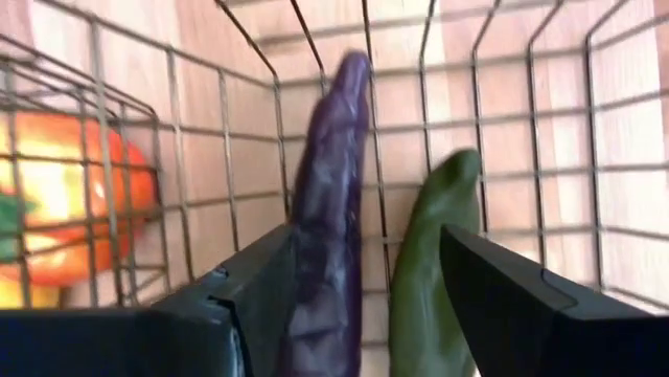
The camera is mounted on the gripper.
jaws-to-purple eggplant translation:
Left: 1.2 cm; up: 0.0 cm; forward: 3.8 cm
